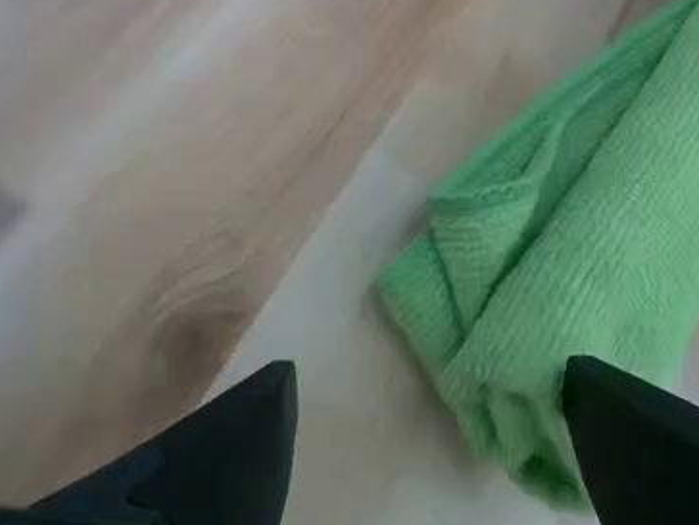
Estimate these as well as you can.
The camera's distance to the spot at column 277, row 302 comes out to 12.2 cm.
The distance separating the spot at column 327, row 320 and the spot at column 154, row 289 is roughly 3.4 cm.
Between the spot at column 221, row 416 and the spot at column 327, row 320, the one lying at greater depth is the spot at column 327, row 320.
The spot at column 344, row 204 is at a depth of 13.5 cm.
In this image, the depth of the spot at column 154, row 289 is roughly 11.2 cm.
